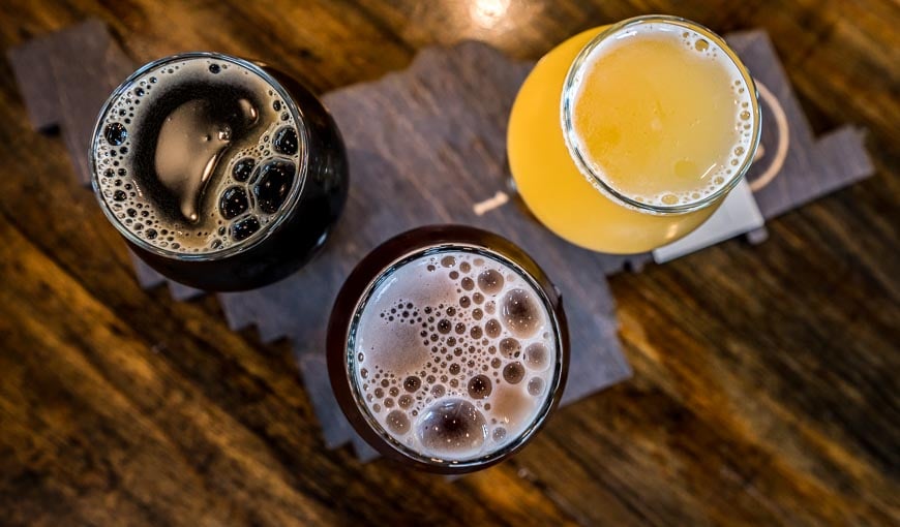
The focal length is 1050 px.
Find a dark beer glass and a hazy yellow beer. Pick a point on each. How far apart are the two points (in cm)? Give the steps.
Dark beer glass: pixel (218, 171), depth ≈ 34.0 cm
Hazy yellow beer: pixel (632, 133), depth ≈ 34.6 cm
Gap in the image plane ≈ 13.6 cm
Depth gap = 34.6 − 34.0 = 0.6 cm
Total distance = √(gap in the image plane² + depth gap²) = √(13.6² + 0.6²) = 13.6 cm
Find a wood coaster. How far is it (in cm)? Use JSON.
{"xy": [437, 182], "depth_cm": 39.7}
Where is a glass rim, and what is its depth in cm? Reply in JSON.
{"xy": [551, 385], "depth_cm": 34.1}
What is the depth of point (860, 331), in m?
0.44
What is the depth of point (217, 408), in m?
0.42
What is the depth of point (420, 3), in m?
0.42
